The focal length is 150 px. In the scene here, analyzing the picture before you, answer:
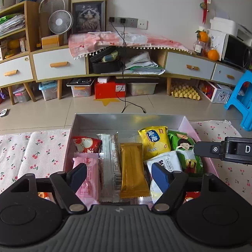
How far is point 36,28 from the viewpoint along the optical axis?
0.696 meters

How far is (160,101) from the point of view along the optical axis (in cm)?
107.5

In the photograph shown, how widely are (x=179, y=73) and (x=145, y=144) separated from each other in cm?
92.8

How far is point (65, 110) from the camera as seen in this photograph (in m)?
0.914

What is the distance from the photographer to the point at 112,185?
0.196m

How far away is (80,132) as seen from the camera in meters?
0.296

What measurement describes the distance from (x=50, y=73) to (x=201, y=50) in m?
1.134

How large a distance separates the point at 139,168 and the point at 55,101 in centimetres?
98.3

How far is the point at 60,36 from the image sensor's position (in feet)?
2.377

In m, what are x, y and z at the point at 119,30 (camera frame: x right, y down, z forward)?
(-0.035, -0.670, 0.846)

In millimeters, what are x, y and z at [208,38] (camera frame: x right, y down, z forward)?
(732, -772, 929)

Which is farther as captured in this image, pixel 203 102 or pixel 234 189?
pixel 203 102

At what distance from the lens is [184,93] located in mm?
1155

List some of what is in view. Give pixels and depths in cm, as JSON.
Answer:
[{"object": "cherry-print cloth", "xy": [4, 155], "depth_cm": 23.4}, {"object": "pink-sided box", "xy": [188, 124], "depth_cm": 30.7}]

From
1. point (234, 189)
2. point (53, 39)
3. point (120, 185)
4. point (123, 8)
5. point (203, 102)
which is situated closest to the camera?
point (120, 185)

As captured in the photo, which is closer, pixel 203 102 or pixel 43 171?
pixel 43 171

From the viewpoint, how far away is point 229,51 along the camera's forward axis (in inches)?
33.50

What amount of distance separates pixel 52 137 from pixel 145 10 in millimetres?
1164
